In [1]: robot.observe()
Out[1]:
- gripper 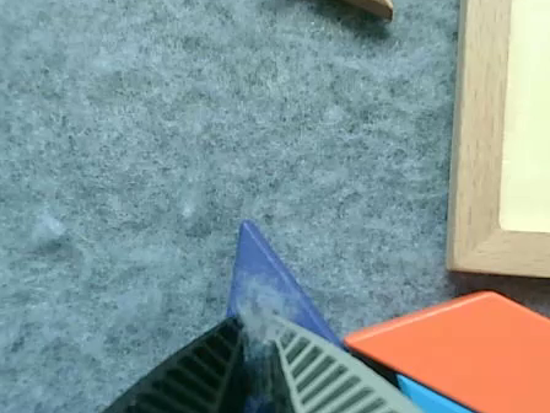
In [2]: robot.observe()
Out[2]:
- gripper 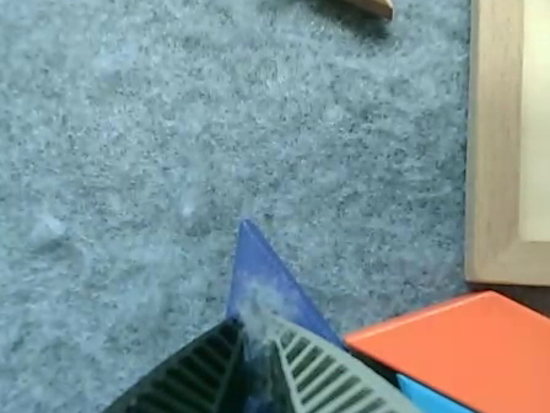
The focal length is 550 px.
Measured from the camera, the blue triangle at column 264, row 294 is 126 millimetres away.
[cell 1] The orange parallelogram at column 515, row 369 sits 115 millimetres from the camera.
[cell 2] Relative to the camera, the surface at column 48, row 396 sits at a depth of 133 millimetres.
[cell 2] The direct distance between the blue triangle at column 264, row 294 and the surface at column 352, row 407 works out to 39 millimetres.
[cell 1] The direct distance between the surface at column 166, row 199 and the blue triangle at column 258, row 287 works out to 32 millimetres.
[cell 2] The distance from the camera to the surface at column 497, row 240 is 119 millimetres.
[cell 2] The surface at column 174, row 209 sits 136 millimetres from the camera.
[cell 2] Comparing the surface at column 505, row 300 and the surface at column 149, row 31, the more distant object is the surface at column 149, row 31.
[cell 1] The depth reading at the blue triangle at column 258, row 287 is 124 millimetres.
